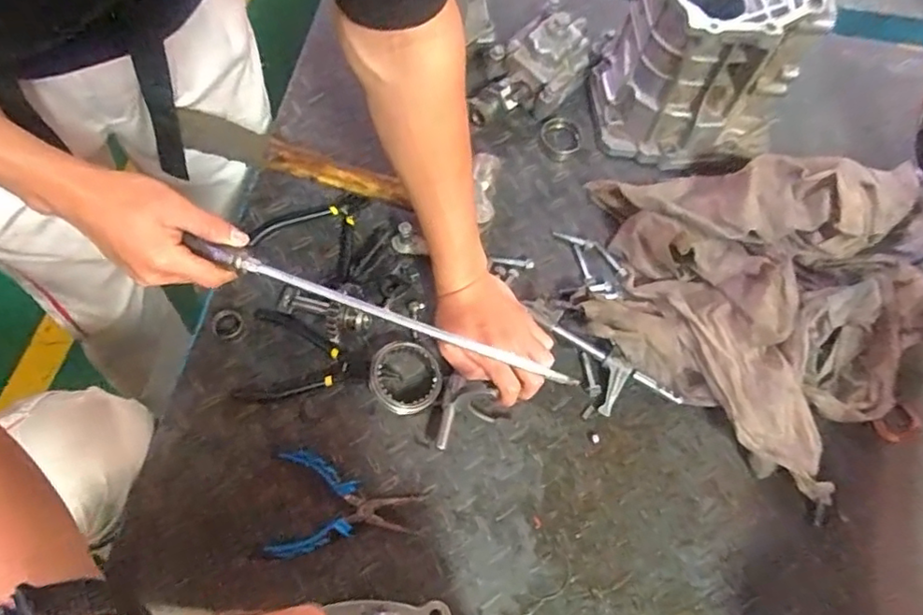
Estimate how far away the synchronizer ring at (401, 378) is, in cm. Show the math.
Edge pixels: (405, 340), (405, 416)
True span across the line of sight ≈ 7.5 cm
Span in pixels = 416 - 340 = 76 px
Focal length ≈ 590 px
Depth = focal length * true span / span in pixels = 590 * 7.5 / 76 = 58.2 cm
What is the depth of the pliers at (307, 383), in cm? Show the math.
Edge pixels: (232, 398), (364, 361)
True span across the line of sight ≈ 13.9 cm
Span in pixels = sqrt((364 - 232)^2 + (398 - 361)^2) = 137 px
Depth = focal length * true span / span in pixels = 590 * 13.9 / 137 = 59.9 cm
